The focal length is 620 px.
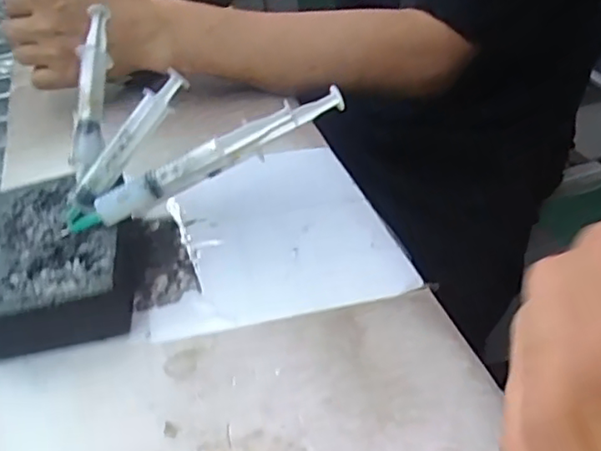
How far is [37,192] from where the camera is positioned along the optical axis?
0.400m

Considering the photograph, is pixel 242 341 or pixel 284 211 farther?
pixel 284 211

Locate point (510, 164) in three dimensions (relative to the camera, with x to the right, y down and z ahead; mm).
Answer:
(264, -76, 783)

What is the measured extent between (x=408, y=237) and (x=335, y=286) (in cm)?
45.2

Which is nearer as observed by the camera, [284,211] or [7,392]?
[7,392]

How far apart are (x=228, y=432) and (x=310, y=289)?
100mm

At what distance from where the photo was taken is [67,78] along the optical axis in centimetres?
52.4

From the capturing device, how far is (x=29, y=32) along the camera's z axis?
1.685 feet

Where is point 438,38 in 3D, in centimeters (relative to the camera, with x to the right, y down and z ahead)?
(11.8, -15.9, 53.2)

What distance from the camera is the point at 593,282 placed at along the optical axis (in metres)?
0.174

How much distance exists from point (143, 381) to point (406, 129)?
0.462 m

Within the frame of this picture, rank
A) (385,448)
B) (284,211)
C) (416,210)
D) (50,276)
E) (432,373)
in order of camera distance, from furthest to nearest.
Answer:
1. (416,210)
2. (284,211)
3. (50,276)
4. (432,373)
5. (385,448)

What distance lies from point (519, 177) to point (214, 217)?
0.511 m

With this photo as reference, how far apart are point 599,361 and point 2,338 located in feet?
0.932

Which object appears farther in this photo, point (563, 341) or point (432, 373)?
point (432, 373)

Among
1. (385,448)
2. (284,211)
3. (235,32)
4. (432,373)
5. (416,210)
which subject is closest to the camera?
(385,448)

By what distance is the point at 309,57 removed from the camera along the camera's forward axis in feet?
1.747

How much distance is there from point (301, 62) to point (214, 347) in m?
0.289

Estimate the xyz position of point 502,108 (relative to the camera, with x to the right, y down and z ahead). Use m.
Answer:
(0.234, -0.136, 0.723)

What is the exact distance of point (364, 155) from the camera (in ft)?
2.293

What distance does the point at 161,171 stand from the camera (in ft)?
1.154

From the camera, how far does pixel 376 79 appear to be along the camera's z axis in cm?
54.6

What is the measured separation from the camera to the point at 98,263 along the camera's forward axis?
1.114 ft
